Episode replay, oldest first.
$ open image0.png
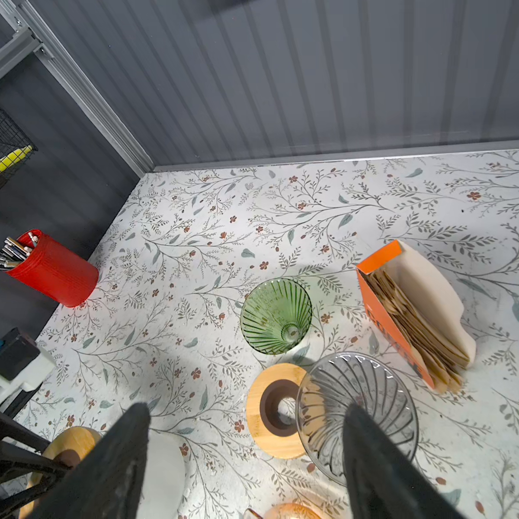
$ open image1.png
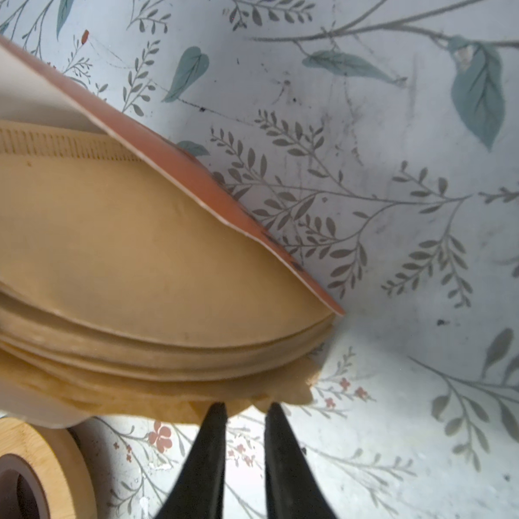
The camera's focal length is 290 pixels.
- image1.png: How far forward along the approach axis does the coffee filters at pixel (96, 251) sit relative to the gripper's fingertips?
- 0.010 meters
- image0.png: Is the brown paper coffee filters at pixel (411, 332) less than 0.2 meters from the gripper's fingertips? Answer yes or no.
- No
